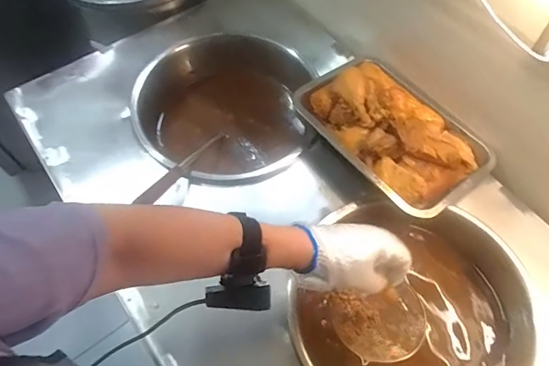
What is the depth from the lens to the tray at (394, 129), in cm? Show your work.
Opposite edges: (328, 71), (465, 196)
Real span across the line of sight ≈ 30.3 cm
Apparent span = sqrt((465 - 328)^2 + (196 - 71)^2) = 185 px
Focal length ≈ 430 px
Depth = focal length * real span / apparent span = 430 * 30.3 / 185 = 70.4 cm
